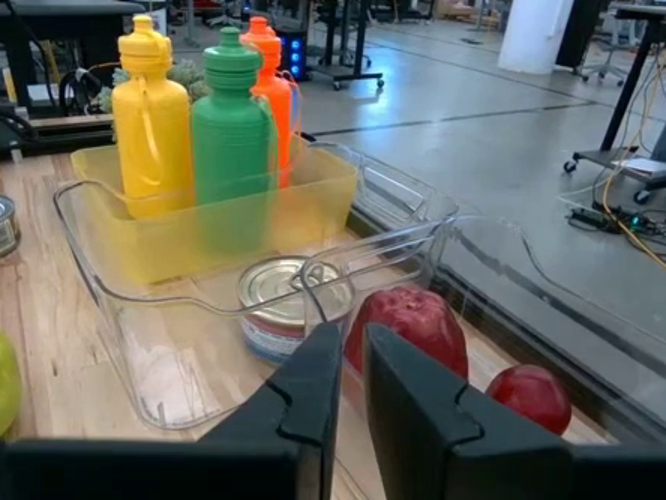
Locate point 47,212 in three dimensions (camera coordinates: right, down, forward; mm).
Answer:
(-314, -41, 518)

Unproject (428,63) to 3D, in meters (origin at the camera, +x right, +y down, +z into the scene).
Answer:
(1.168, -2.295, 6.121)

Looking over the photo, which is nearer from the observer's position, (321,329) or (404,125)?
(321,329)

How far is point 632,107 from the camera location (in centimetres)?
351.7

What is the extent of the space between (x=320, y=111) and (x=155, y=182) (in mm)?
3862

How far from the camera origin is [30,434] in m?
0.279

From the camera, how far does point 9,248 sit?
0.441 meters

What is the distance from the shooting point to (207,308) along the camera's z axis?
387mm

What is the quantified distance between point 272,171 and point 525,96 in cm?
537.5

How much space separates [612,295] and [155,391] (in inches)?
86.47

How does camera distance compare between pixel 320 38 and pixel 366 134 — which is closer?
pixel 366 134

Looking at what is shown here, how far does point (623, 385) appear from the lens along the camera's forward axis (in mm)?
334

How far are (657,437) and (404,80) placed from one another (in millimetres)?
5469

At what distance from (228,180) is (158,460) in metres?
0.413

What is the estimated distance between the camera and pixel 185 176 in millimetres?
482

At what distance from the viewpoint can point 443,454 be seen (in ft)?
0.198

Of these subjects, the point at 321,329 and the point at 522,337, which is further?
the point at 522,337

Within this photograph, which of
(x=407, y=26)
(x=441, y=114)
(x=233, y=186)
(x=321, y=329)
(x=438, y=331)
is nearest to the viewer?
(x=321, y=329)

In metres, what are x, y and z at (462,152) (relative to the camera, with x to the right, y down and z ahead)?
(0.916, -0.691, 3.528)

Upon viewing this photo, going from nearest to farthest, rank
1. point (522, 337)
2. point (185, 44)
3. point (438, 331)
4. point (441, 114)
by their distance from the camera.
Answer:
point (438, 331) → point (522, 337) → point (441, 114) → point (185, 44)

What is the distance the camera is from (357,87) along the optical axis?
16.363 ft

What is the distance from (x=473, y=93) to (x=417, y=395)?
5.469 metres

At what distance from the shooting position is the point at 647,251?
2.441 metres
